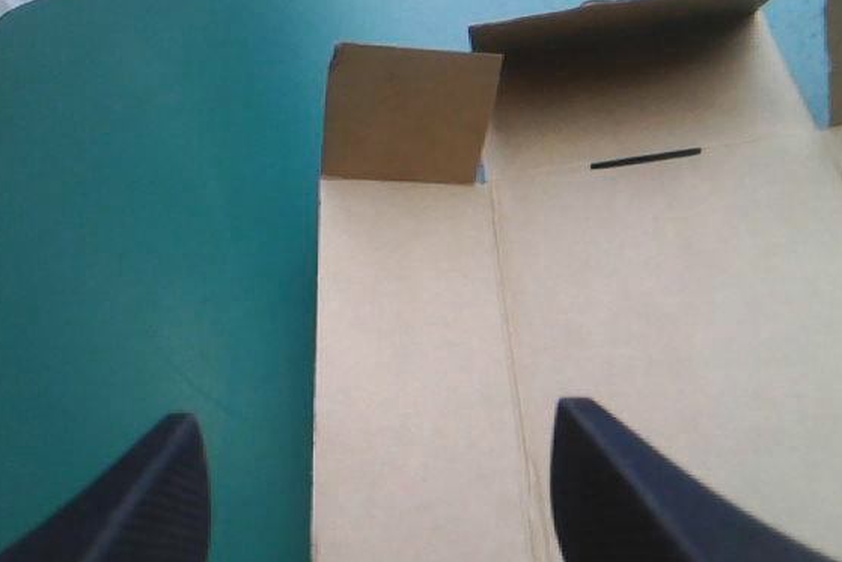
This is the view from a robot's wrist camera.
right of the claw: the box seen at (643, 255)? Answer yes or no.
Yes
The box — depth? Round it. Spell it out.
Forty centimetres
